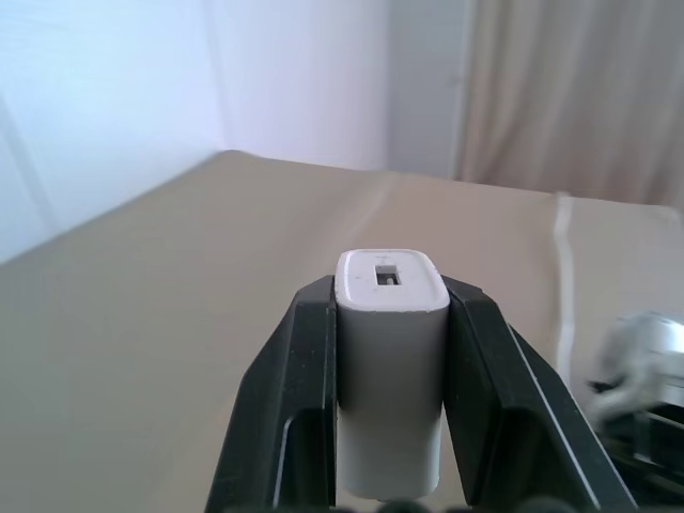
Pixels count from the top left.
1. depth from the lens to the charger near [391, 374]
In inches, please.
Somewhere near 3.1 in.
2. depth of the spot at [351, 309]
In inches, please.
Somewhere near 3.0 in.
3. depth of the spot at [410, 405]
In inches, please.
Somewhere near 3.2 in.
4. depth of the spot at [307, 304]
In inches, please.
Somewhere near 3.1 in.
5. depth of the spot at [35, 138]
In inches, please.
Somewhere near 20.7 in.
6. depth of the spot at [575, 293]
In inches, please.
Somewhere near 17.9 in.
